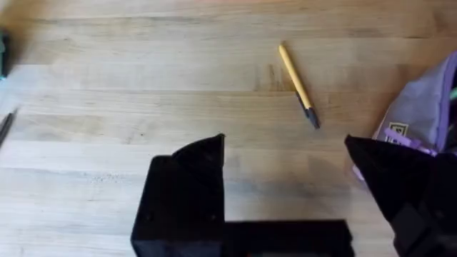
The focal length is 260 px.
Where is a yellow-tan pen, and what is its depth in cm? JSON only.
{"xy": [305, 103], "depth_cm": 39.5}
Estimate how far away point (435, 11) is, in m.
0.42
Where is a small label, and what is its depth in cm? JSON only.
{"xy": [397, 127], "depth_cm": 34.1}
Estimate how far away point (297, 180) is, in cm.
38.0
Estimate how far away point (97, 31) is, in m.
0.47
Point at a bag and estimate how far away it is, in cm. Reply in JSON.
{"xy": [418, 126], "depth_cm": 31.9}
